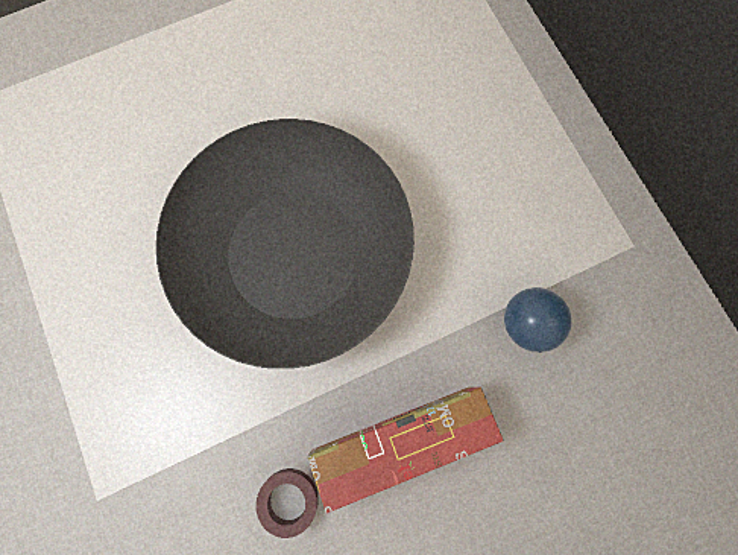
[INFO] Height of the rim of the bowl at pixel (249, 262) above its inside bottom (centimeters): 6
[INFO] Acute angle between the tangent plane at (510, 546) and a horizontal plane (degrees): 0
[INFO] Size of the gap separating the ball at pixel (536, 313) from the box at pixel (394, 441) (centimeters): 5
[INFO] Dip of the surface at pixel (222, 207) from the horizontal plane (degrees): 40
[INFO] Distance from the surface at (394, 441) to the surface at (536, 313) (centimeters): 16
